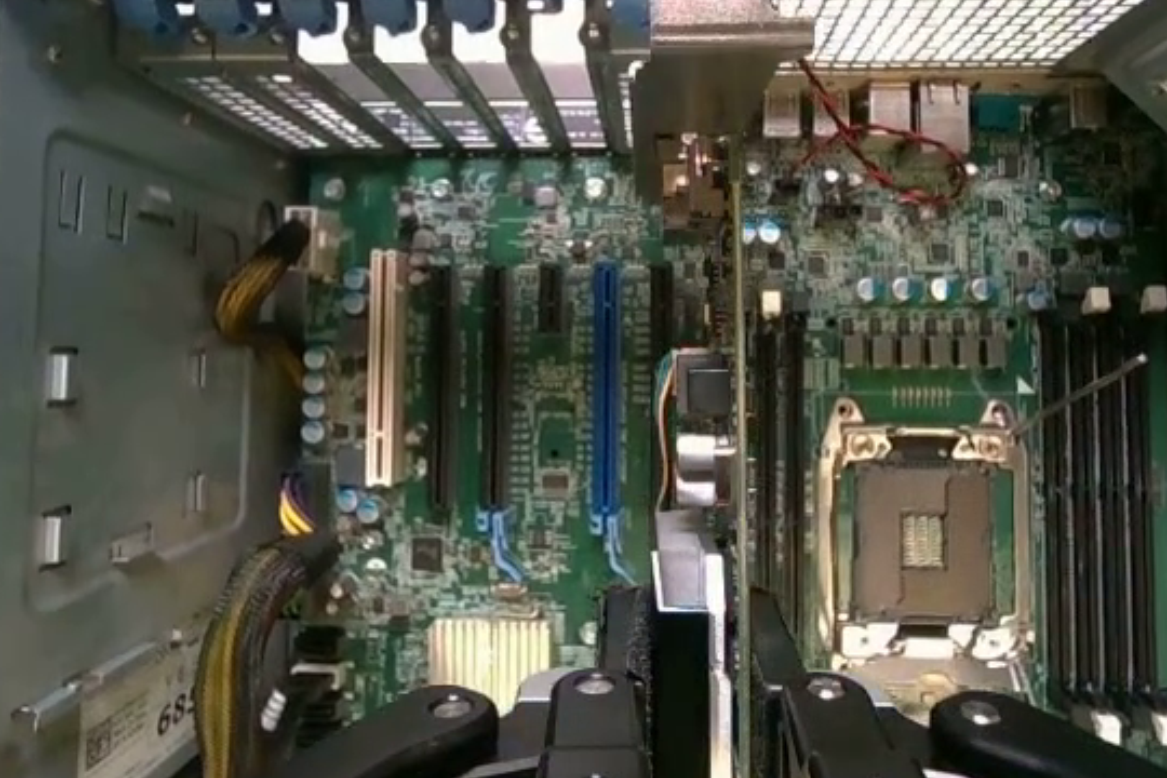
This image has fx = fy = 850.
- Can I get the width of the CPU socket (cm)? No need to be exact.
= 8
